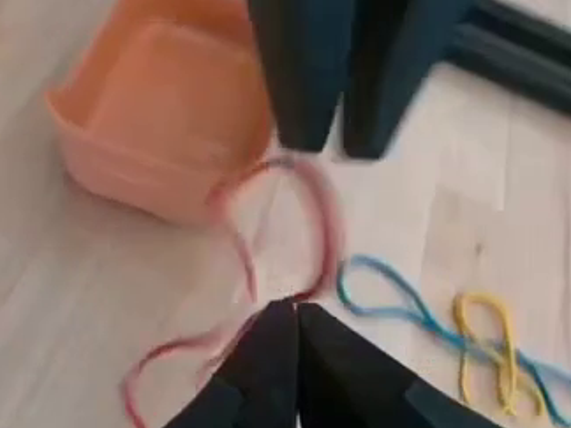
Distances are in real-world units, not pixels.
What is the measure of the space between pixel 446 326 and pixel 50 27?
282 mm

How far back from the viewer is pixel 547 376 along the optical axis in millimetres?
313

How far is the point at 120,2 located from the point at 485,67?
262 mm

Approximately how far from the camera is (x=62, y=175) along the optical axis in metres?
0.282

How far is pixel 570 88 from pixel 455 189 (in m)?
0.143

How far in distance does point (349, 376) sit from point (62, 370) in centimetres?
19.6

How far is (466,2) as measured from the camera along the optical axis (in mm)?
91

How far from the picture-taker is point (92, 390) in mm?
235

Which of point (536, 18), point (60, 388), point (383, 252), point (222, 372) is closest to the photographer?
point (222, 372)

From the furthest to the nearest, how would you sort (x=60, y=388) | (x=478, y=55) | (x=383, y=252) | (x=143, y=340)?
(x=478, y=55)
(x=383, y=252)
(x=143, y=340)
(x=60, y=388)

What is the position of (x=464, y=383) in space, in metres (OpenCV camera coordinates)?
(0.090, 0.086, 0.294)

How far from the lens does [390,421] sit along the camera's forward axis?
0.063 meters

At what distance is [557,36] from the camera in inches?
17.92

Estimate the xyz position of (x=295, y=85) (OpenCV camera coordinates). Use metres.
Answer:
(0.001, -0.019, 0.087)

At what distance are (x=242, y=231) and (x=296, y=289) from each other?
4.1 cm

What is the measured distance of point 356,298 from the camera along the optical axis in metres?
0.300

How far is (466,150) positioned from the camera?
1.263 feet

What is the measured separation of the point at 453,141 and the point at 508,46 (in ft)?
0.348

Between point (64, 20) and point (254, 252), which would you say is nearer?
point (254, 252)

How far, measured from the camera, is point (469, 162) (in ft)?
1.247

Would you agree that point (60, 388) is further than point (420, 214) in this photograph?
No

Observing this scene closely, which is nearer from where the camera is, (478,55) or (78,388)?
(78,388)

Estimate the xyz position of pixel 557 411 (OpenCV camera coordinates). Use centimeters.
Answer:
(14.0, 10.3, 30.3)
